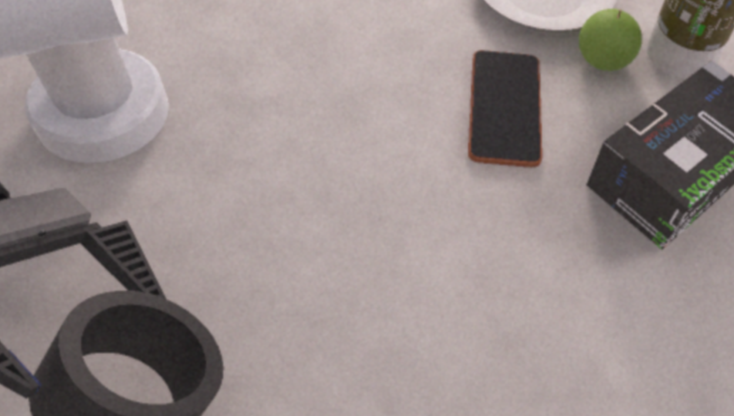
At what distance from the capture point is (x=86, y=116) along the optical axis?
650 mm

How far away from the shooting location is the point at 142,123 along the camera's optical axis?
0.657 m

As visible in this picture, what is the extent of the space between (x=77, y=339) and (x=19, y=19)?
0.250 meters

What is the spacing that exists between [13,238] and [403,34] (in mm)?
427

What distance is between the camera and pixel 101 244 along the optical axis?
0.536 meters

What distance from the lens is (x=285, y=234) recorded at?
62.4 cm

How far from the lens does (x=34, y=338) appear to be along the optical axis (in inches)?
22.77

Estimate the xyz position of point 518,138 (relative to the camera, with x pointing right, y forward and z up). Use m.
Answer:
(0.144, 0.668, 0.066)

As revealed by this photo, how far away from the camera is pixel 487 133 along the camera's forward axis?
67.2 cm

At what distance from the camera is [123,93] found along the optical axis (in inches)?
25.77

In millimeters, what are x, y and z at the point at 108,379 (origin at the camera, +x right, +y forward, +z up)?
(-187, 558, -125)

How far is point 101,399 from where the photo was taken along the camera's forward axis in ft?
1.374

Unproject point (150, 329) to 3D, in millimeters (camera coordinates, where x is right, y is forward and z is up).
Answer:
(-142, 501, -80)

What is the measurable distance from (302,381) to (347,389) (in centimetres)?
3.5

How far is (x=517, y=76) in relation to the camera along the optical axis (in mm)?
713
